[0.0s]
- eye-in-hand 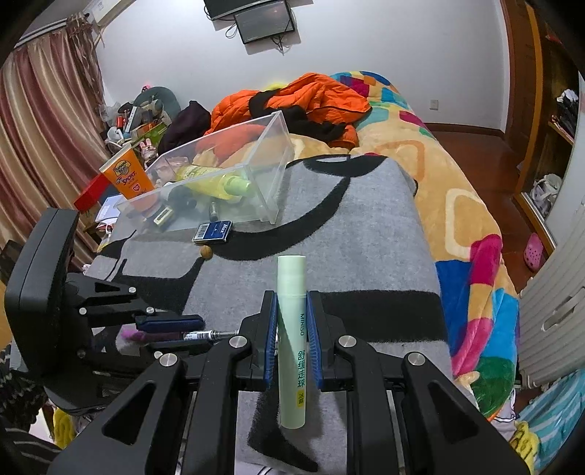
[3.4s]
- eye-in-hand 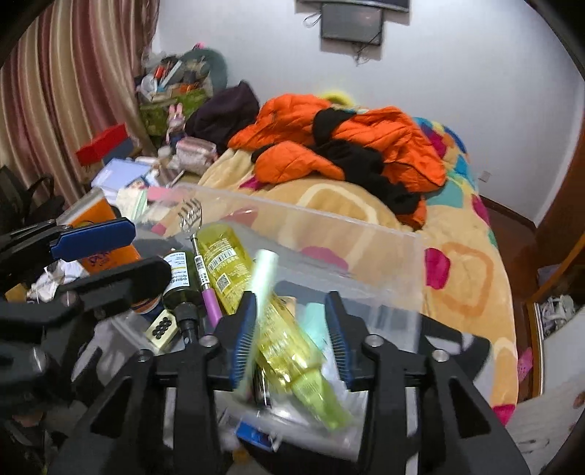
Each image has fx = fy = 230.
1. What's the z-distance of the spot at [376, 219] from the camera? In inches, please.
16 in.
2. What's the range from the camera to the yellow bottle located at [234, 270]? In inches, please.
7 in.
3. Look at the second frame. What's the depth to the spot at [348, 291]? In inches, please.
8 in.
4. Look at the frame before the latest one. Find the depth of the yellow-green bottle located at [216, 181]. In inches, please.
8 in.
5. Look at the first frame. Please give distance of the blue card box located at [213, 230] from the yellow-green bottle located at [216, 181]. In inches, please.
3 in.
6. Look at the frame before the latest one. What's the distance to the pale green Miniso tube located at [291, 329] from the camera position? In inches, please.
4 in.
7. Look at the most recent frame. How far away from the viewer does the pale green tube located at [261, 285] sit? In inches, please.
6 in.
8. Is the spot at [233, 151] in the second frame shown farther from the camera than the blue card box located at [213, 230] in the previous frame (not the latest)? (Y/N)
Y.
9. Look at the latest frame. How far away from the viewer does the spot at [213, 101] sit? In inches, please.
31 in.
